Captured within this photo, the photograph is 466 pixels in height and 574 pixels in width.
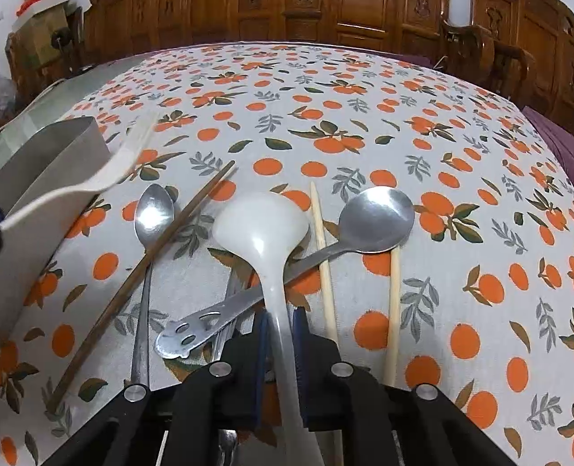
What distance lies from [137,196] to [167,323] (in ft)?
0.37

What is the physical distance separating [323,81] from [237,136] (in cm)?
17.6

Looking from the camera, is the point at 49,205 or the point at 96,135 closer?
the point at 49,205

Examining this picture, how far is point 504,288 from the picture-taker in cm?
13.5

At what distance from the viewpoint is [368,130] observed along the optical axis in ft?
0.80

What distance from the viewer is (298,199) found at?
0.595 feet

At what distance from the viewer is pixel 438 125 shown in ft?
0.85

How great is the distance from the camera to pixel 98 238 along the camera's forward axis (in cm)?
16.4

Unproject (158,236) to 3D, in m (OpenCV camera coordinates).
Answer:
(-0.080, 0.002, 0.159)

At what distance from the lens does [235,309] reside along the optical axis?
0.428 feet

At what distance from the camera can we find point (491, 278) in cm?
14.0

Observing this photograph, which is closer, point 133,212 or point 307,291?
point 307,291

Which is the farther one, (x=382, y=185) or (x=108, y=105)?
(x=108, y=105)

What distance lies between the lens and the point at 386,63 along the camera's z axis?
1.370 ft

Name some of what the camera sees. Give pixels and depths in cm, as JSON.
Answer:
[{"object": "round metal spoon", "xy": [377, 218], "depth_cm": 14.7}, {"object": "slim metal spoon", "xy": [152, 213], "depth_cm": 16.2}, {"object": "brown chopstick", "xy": [145, 264], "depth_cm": 14.7}, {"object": "white plastic ladle spoon", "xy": [260, 226], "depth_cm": 14.8}]

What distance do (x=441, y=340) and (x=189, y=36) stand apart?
4.966 ft

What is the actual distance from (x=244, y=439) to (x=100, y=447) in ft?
0.23

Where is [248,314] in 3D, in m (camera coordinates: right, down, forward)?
(-0.019, 0.040, 0.131)
